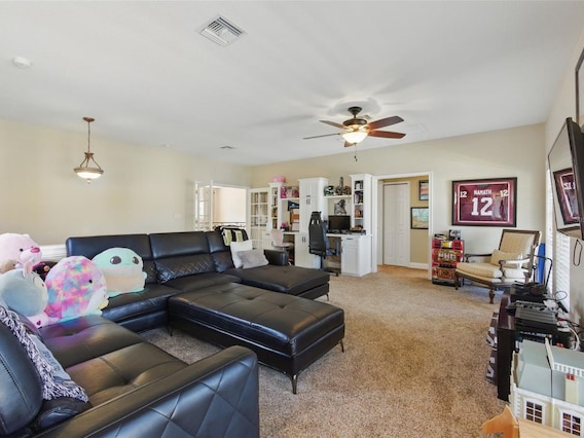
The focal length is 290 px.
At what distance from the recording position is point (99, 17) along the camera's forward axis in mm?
1971

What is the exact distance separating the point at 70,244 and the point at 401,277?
5.29 m

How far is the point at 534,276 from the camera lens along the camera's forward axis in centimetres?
424

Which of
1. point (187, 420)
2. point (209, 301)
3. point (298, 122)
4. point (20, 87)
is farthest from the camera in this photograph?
point (298, 122)

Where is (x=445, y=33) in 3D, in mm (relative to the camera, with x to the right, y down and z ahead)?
(1153, -1397, 2220)

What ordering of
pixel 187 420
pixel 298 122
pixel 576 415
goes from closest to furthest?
pixel 187 420
pixel 576 415
pixel 298 122

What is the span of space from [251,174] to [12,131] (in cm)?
487

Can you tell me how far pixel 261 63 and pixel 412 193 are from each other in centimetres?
534

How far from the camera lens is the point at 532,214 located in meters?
4.55

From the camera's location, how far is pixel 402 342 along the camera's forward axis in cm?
276

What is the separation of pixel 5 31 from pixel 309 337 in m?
3.20

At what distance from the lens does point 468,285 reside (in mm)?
5008

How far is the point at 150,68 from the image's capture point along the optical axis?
8.69ft

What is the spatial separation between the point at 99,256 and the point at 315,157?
16.5 feet

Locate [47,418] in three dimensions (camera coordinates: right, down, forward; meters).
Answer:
(-0.75, 0.62, 0.86)

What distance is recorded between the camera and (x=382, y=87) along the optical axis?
3122 millimetres

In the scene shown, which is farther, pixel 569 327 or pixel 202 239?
pixel 202 239

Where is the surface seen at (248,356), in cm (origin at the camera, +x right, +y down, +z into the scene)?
(-20, 61, 128)

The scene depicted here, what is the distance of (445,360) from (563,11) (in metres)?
2.67

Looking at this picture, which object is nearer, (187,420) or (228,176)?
(187,420)

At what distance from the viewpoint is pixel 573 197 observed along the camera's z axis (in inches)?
66.5

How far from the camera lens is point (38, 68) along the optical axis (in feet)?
8.56

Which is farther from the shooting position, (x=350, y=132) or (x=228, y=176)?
(x=228, y=176)
